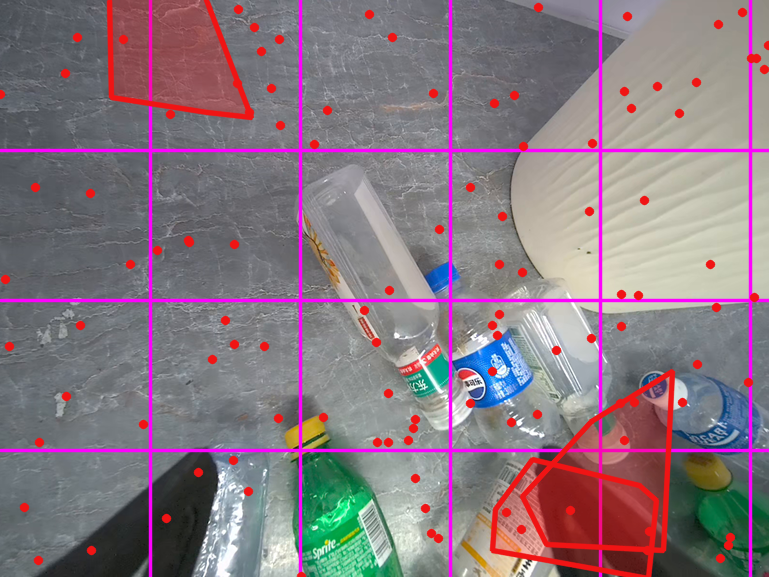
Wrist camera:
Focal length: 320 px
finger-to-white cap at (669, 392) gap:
0.365 meters
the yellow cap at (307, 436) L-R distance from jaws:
Left: 0.043 meters
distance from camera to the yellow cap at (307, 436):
0.238 meters
